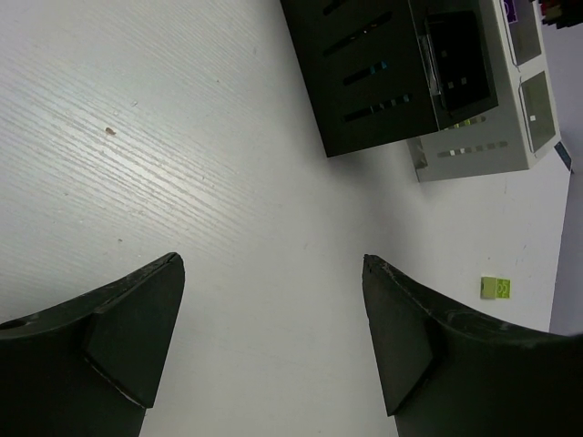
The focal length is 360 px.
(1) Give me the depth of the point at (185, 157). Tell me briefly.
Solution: Roughly 29 cm.
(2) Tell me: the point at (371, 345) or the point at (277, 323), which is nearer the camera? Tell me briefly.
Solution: That's the point at (277, 323).
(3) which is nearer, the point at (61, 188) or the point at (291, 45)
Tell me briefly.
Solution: The point at (61, 188) sits closer.
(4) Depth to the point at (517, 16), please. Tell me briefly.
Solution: Roughly 39 cm from the viewpoint.
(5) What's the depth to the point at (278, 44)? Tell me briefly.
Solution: Roughly 35 cm from the viewpoint.
